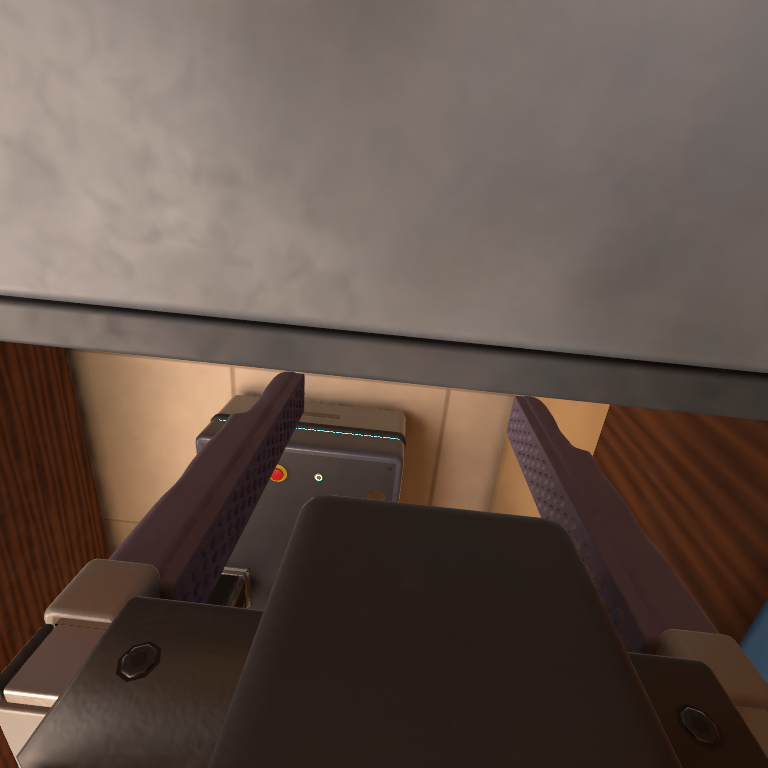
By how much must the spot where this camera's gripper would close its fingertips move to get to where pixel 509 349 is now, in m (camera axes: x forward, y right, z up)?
(0.097, 0.069, 0.029)

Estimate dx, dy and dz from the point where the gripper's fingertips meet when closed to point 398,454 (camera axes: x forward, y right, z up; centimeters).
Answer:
(80.0, 2.4, -15.3)

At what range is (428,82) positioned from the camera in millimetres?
210

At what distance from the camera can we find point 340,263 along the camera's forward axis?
247mm

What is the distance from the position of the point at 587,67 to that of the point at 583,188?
0.053m

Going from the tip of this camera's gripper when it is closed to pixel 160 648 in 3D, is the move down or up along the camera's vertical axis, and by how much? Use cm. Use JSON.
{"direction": "down", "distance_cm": 2.5}

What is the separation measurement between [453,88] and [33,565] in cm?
147.1

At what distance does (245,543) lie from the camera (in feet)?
3.549

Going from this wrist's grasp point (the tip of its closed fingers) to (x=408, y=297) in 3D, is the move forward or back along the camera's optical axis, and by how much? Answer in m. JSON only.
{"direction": "forward", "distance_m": 0.084}

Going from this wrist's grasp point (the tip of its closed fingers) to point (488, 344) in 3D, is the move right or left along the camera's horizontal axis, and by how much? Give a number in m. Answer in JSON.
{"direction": "right", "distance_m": 0.056}

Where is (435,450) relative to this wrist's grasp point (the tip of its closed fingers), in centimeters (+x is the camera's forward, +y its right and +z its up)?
(107.4, 14.1, -18.6)

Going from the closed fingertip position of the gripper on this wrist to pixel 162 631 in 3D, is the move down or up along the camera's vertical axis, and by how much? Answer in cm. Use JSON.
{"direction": "down", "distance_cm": 2.4}

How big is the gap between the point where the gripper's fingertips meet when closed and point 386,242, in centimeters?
11.4

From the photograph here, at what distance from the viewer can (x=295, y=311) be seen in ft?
0.852

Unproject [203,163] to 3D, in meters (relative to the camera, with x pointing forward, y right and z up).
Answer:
(0.230, -0.098, 0.119)

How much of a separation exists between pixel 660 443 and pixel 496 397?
28.43 inches

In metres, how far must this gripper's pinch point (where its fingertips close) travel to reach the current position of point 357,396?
1.024

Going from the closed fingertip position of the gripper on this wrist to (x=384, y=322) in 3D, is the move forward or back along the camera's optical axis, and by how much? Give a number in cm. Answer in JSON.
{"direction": "forward", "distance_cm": 9.1}

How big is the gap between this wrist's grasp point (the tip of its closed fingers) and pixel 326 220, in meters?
0.128

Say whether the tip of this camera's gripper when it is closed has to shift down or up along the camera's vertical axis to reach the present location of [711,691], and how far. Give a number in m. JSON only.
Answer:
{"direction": "down", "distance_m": 0.032}
